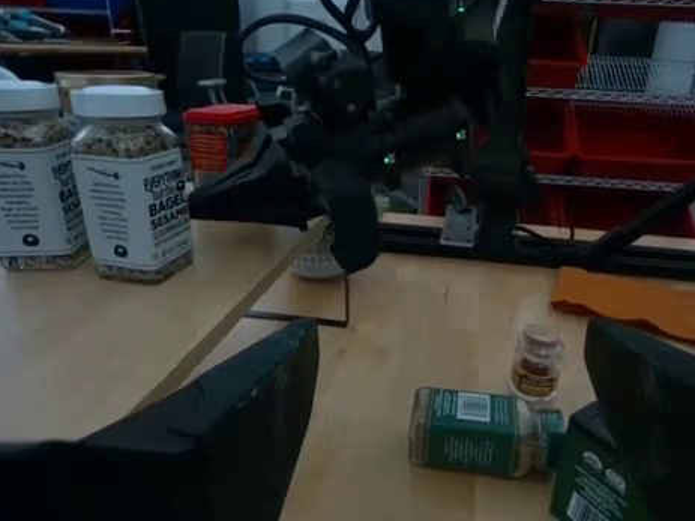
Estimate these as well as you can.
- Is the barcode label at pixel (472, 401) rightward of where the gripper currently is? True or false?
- True
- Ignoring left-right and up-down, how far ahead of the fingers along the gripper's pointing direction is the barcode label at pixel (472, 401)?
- 20.0 cm
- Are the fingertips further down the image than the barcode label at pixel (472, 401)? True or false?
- False
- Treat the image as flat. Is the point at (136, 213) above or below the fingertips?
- Above
